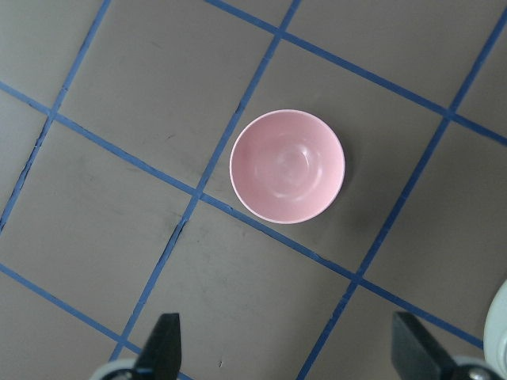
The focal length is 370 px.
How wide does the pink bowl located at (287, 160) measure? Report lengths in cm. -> Roughly 13.4 cm
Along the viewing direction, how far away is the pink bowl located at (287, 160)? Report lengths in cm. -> Roughly 47.7 cm
